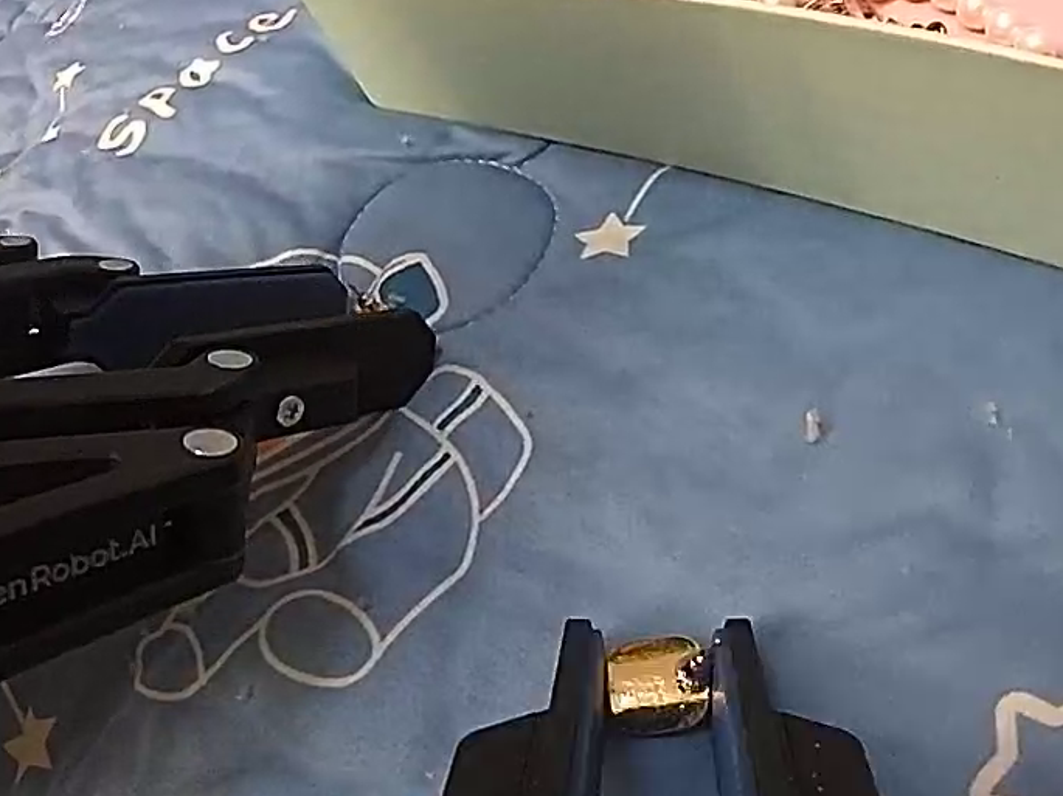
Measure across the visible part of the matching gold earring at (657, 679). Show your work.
True size ≈ 1.3 cm
Edges: (656, 638), (660, 734)
Apparent size = √((660 - 656)² + (734 - 638)²) = 96 px
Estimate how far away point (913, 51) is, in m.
0.136
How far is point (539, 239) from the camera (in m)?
0.188
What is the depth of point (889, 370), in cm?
15.0
